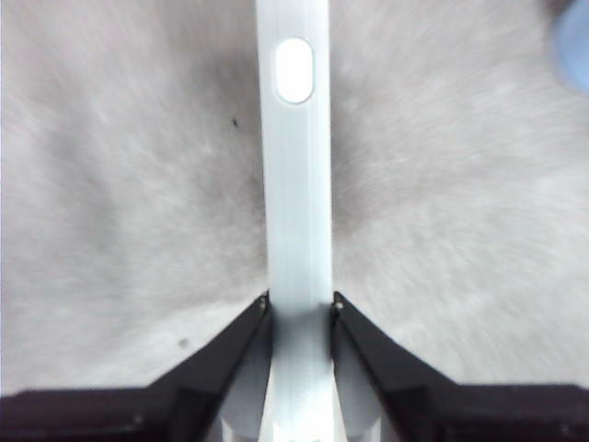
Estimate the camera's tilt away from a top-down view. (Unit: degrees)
5
